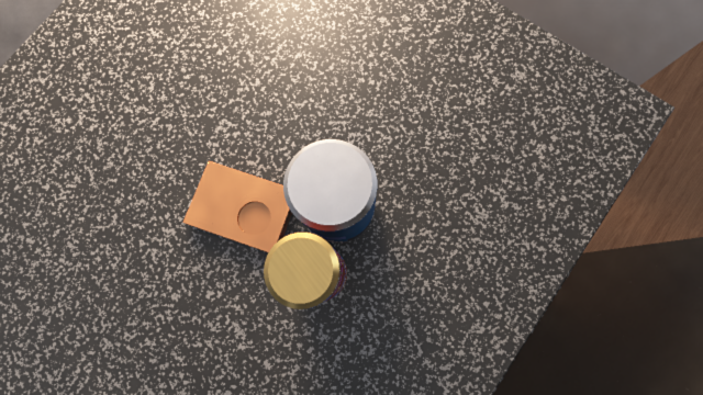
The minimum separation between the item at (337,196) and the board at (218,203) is 0.007m.
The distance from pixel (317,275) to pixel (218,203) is 0.179m.
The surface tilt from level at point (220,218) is 0°.
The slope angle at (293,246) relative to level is 0°.
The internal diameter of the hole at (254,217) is 0.034m.
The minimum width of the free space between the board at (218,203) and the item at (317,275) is 0.023m.
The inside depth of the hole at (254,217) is 0.004m.
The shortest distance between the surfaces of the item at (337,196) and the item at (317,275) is 0.006m.
